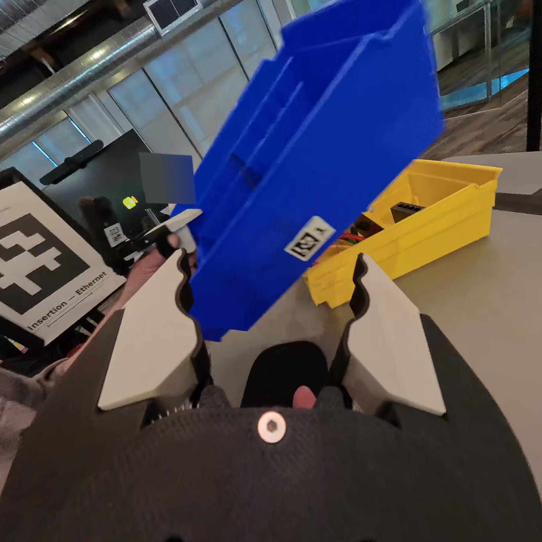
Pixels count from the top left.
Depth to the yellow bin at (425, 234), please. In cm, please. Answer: 32.8
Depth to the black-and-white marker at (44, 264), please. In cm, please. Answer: 49.0
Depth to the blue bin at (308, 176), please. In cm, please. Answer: 15.8
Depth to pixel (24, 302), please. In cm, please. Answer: 46.6
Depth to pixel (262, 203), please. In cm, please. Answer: 15.9
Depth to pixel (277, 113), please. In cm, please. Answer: 30.0
